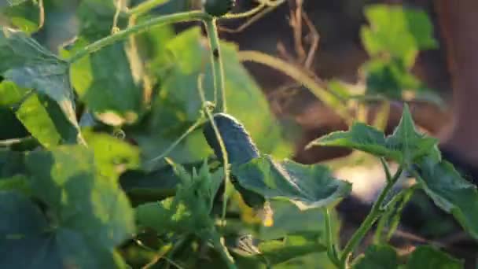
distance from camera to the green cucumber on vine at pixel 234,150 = 102.8 centimeters
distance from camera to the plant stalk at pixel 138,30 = 101.8 centimeters
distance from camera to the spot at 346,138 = 99.2 centimeters
